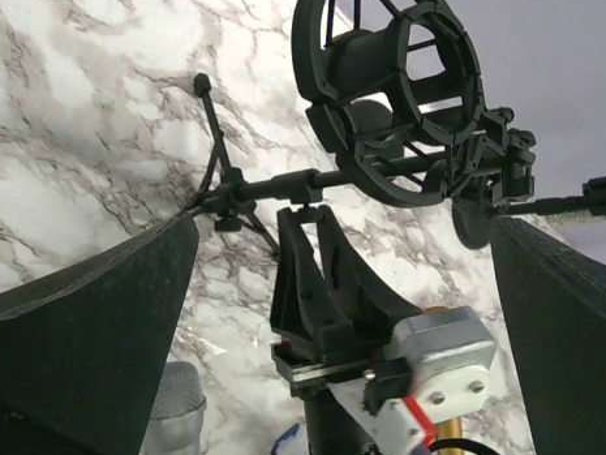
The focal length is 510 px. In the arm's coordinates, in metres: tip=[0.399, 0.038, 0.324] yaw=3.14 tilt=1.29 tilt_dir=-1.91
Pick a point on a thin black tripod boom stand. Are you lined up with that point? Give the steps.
Thin black tripod boom stand: pixel (262, 190)
Spot straight below the gripper: (19, 270)
Offset right in the picture ≈ 0.112 m
Offset up in the picture ≈ 0.057 m
Picture right, in the arm's axes = (cos(yaw), sin(yaw)) = (cos(3.14), sin(3.14)) = (-1.000, 0.002)
Picture up, in the arm's axes = (-sin(yaw), cos(yaw)) = (-0.002, -1.000)
Move = offset right · picture right + offset up · picture up = 0.112 · (-1.000, 0.002) + 0.057 · (-0.002, -1.000) = (-0.112, -0.057) m
New position = tip + move = (0.399, 0.038) + (-0.112, -0.057) = (0.287, -0.019) m
Length of the move = √((-0.112)² + (-0.057)²) = 0.126 m
Lined up (within 0.02 m)? 0.126 ≥ 0.02, so no
